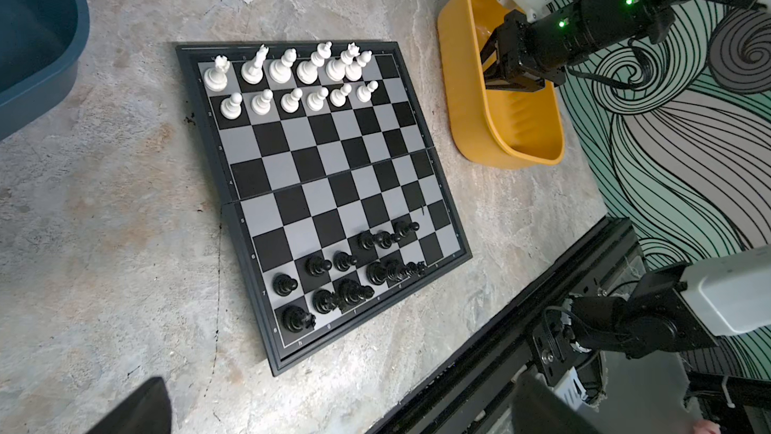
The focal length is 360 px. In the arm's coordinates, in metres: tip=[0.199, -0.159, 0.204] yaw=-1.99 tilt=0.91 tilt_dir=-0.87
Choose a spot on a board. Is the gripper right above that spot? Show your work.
Board: pixel (321, 176)
Spot straight below the gripper: (201, 342)
Gap right in the picture ≈ 0.085 m
Gap up in the picture ≈ 0.128 m
Picture right, in the arm's axes = (cos(yaw), sin(yaw)) = (cos(-1.99), sin(-1.99)) = (-0.407, -0.913)
Picture up, in the arm's axes = (-sin(yaw), cos(yaw)) = (0.913, -0.407)
Move = gap right × picture right + gap up × picture up = 0.085 × (-0.407, -0.913) + 0.128 × (0.913, -0.407) = (0.082, -0.130) m
Target = tip + move = (0.199, -0.159) + (0.082, -0.130) = (0.281, -0.289) m
Distance to move = √(0.082² + (-0.130)²) = 0.154 m
Lined up (within 0.02 m)? 0.154 ≥ 0.02, so no
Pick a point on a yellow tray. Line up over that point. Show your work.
Yellow tray: pixel (490, 144)
Spot straight below the gripper: (201, 342)
Gap right in the picture ≈ 0.291 m
Gap up in the picture ≈ 0.193 m
Picture right, in the arm's axes = (cos(yaw), sin(yaw)) = (cos(-1.99), sin(-1.99)) = (-0.407, -0.913)
Picture up, in the arm's axes = (-sin(yaw), cos(yaw)) = (0.913, -0.407)
Move = gap right × picture right + gap up × picture up = 0.291 × (-0.407, -0.913) + 0.193 × (0.913, -0.407) = (0.058, -0.344) m
Target = tip + move = (0.199, -0.159) + (0.058, -0.344) = (0.257, -0.503) m
Distance to move = √(0.058² + (-0.344)²) = 0.349 m
Lined up before the move (within 0.02 m)? 0.349 ≥ 0.02, so no
